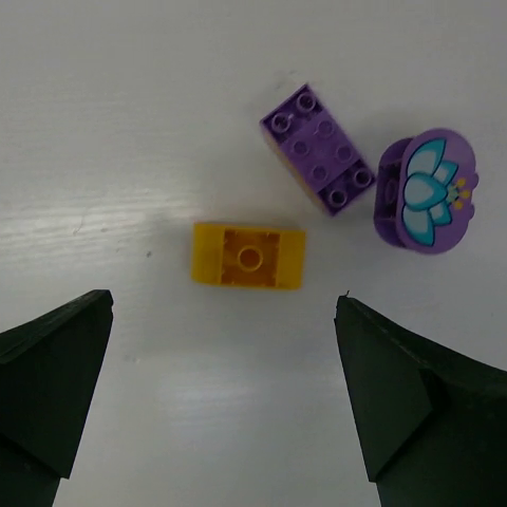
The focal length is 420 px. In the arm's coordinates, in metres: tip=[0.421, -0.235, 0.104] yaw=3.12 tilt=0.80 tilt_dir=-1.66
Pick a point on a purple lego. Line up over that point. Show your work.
Purple lego: at (302, 131)
Spot straight below the gripper: (216, 278)
Error right in the image ≈ 0.043 m
Error up in the image ≈ 0.076 m
Image right, in the arm's axes = (cos(yaw), sin(yaw)) = (cos(3.12), sin(3.12)) = (-1.000, 0.022)
Image up, in the arm's axes = (-sin(yaw), cos(yaw)) = (-0.022, -1.000)
Move = error right · image right + error up · image up = 0.043 · (-1.000, 0.022) + 0.076 · (-0.022, -1.000) = (-0.045, -0.075) m
Goal = tip + move = (0.421, -0.235) + (-0.045, -0.075) = (0.376, -0.310) m
Distance to move = √((-0.045)² + (-0.075)²) = 0.087 m
Lined up before the move (within 0.02 m)? 0.087 ≥ 0.02, so no
